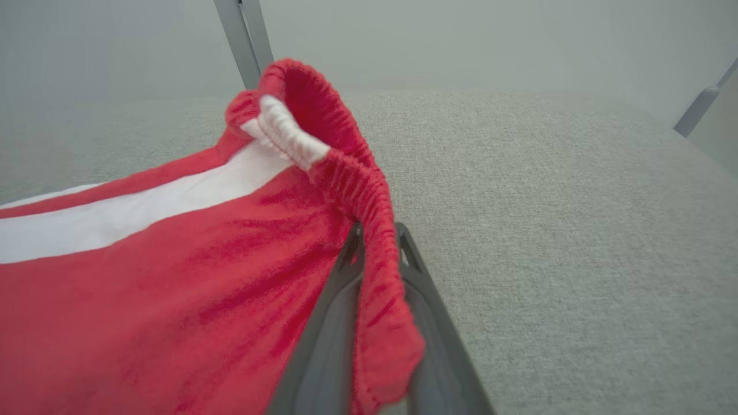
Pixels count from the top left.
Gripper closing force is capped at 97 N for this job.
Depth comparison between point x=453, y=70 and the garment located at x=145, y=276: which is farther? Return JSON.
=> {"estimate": "point x=453, y=70"}
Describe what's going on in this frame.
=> Dark gripper fingers are at the gathered edge of a red and white striped cloth, which is bunched up there. The cloth extends off to the left over a plain grey textured surface. There's a pale backdrop with a couple of grey metallic-looking bars near the top and right.
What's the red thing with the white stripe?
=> It's a piece of soft fabric with a gathered edge, likely a garment.
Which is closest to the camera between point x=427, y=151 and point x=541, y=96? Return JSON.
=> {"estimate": "point x=427, y=151"}
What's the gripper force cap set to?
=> 97 N
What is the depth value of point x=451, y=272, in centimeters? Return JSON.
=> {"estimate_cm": 14.6}
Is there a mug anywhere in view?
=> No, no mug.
